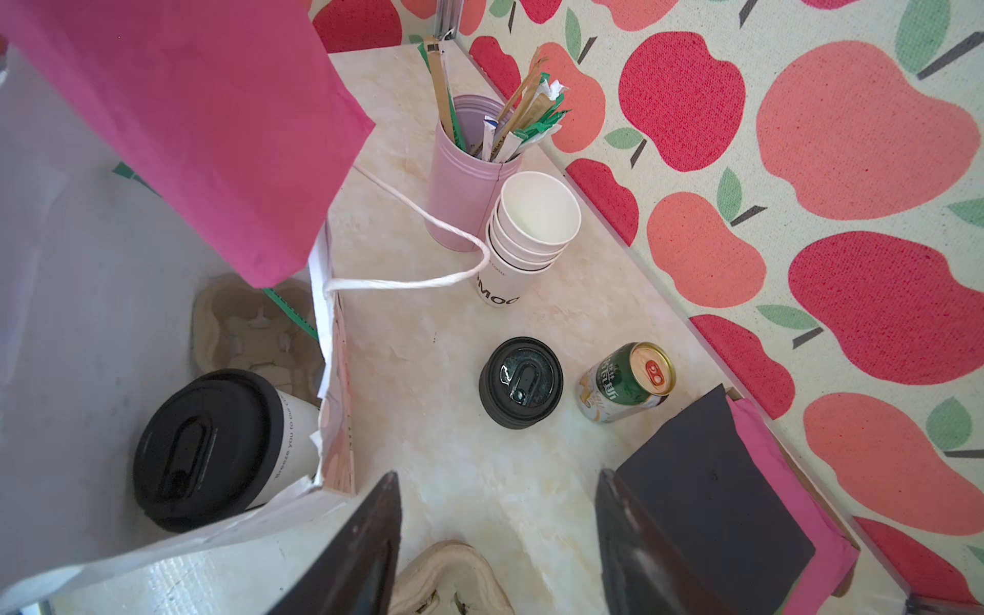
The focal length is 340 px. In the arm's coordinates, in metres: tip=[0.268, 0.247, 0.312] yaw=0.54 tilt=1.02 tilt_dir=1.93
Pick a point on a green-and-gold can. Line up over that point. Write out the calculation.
Green-and-gold can: pixel (627, 385)
Going straight down, the gripper lands at: (408, 502)
Gap right in the image ≈ 0.199 m
Gap up in the image ≈ 0.095 m
Image right, in the arm's axes = (cos(yaw), sin(yaw)) = (cos(0.54), sin(0.54)) = (0.858, 0.514)
Image up, in the arm's axes = (-sin(yaw), cos(yaw)) = (-0.514, 0.858)
Move = gap right × image right + gap up × image up = 0.199 × (0.858, 0.514) + 0.095 × (-0.514, 0.858) = (0.122, 0.184) m
Goal = tip + move = (0.268, 0.247) + (0.122, 0.184) = (0.390, 0.431) m
Distance to move = √(0.122² + 0.184²) = 0.221 m
Lined up already (within 0.02 m)? 0.221 ≥ 0.02, so no
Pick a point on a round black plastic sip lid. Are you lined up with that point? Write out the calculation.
Round black plastic sip lid: pixel (520, 381)
Going straight down, the gripper lands at: (408, 502)
Gap right in the image ≈ 0.102 m
Gap up in the image ≈ 0.106 m
Image right, in the arm's axes = (cos(yaw), sin(yaw)) = (cos(0.54), sin(0.54)) = (0.858, 0.514)
Image up, in the arm's axes = (-sin(yaw), cos(yaw)) = (-0.514, 0.858)
Move = gap right × image right + gap up × image up = 0.102 × (0.858, 0.514) + 0.106 × (-0.514, 0.858) = (0.033, 0.143) m
Goal = tip + move = (0.268, 0.247) + (0.033, 0.143) = (0.301, 0.390) m
Distance to move = √(0.033² + 0.143²) = 0.147 m
Lined up (within 0.02 m)? 0.147 ≥ 0.02, so no
